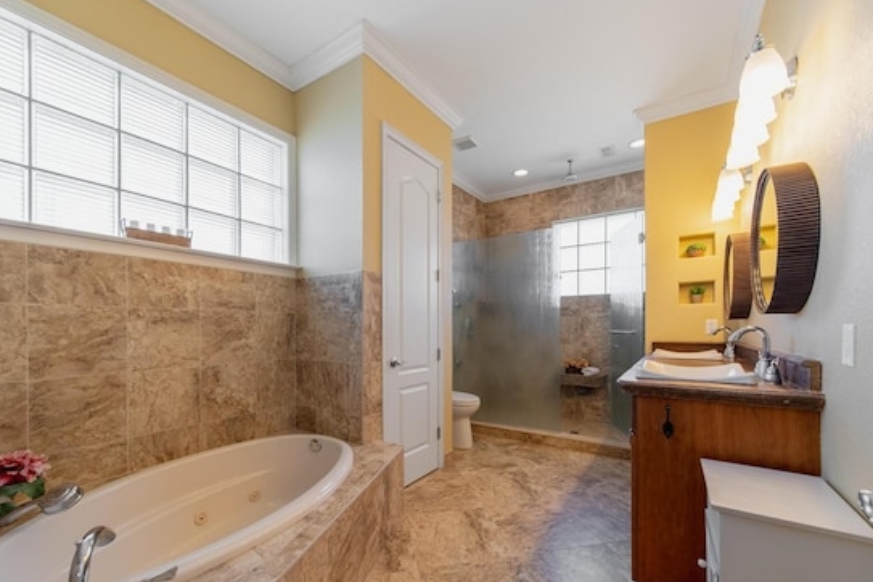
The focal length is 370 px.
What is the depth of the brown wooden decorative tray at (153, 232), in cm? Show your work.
Opposite edges: (122, 227), (192, 239)
Physical size ≈ 34.7 cm
Size in the image = √((192 − 122)² + (239 − 227)²) = 71 px
Depth = focal length × physical size / size in the image = 370 × 34.7 / 71 = 180.8 cm
